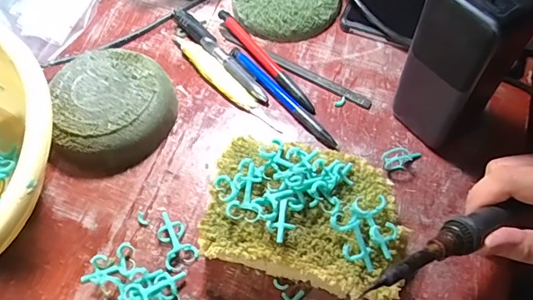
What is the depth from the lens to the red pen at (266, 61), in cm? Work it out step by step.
Opposite edges: (219, 12), (314, 114)
Physical size across the line of sight ~ 12.9 cm
Apparent size = sqrt((314 - 219)**2 + (114 - 12)**2) = 139 px
Focal length ~ 420 px
Depth = focal length * physical size / apparent size = 420 * 12.9 / 139 = 39.0 cm
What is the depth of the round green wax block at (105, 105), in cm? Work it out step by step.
Opposite edges: (52, 113), (177, 113)
Physical size across the line of sight ~ 10.5 cm
Apparent size = 177 - 52 = 125 px
Depth = focal length * physical size / apparent size = 420 * 10.5 / 125 = 35.3 cm
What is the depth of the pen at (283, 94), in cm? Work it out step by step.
Opposite edges: (233, 48), (335, 149)
Physical size across the line of sight ~ 12.7 cm
Apparent size = sqrt((335 - 233)**2 + (149 - 48)**2) = 144 px
Depth = focal length * physical size / apparent size = 420 * 12.7 / 144 = 37.0 cm
